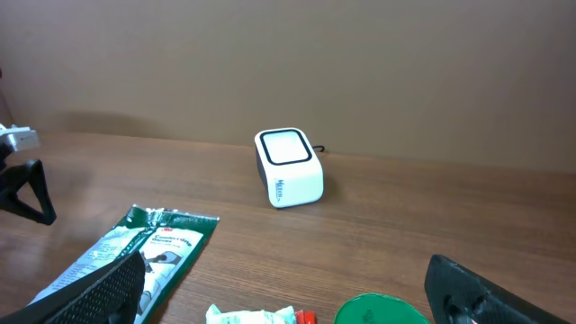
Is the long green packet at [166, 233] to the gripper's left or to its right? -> left
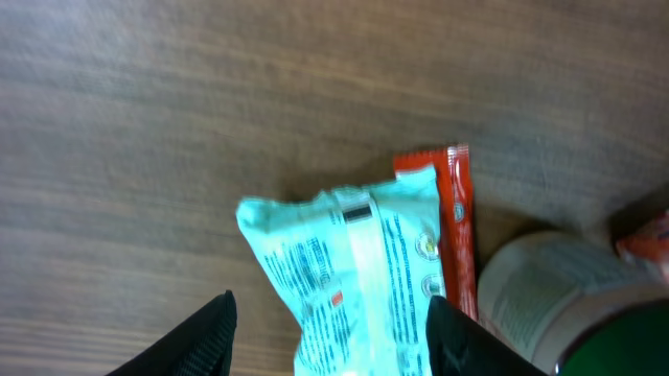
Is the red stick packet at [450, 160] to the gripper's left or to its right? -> right
